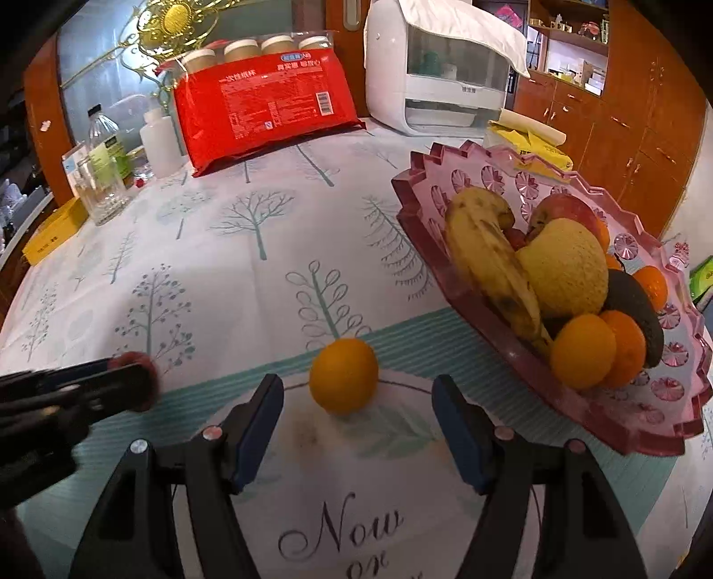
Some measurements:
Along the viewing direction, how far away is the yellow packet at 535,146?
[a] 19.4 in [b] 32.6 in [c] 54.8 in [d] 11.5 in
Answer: d
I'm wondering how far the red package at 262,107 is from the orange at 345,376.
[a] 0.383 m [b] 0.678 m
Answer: a
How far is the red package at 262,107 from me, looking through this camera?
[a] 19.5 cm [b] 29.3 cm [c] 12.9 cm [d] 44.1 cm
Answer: b
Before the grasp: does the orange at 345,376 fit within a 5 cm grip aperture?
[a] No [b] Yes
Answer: b
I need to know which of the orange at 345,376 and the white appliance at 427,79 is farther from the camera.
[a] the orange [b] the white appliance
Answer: b
